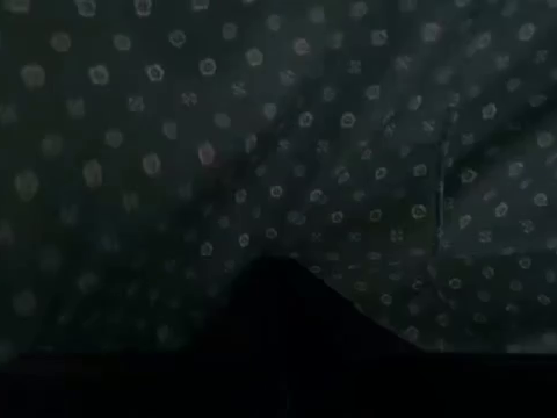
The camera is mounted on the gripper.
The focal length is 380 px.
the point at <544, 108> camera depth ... 0.11 m.
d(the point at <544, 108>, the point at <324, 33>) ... 0.07 m.
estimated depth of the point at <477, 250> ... 0.12 m.
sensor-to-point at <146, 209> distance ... 0.09 m.
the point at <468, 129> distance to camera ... 0.11 m.
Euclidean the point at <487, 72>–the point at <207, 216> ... 0.09 m.
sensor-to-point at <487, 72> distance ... 0.11 m.
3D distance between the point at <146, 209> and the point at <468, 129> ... 0.09 m.
